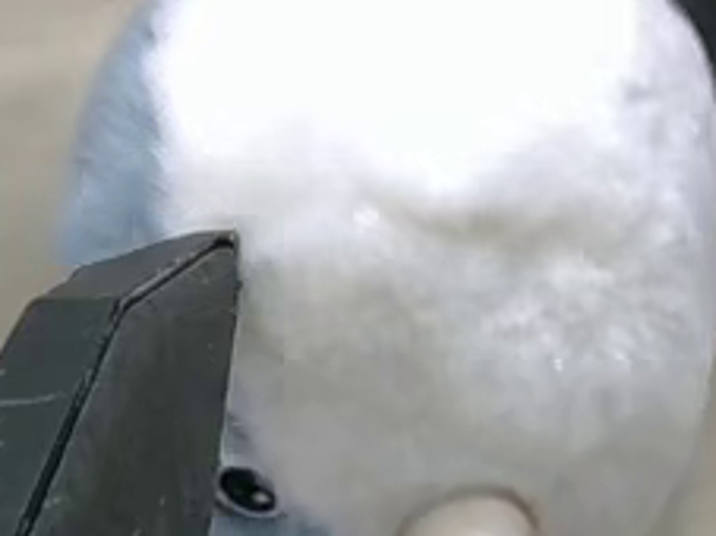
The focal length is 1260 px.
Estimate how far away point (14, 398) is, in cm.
7.0
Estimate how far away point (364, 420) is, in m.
0.12
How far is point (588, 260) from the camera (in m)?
0.12
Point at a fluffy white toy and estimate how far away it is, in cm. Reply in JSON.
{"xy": [427, 241], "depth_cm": 11.3}
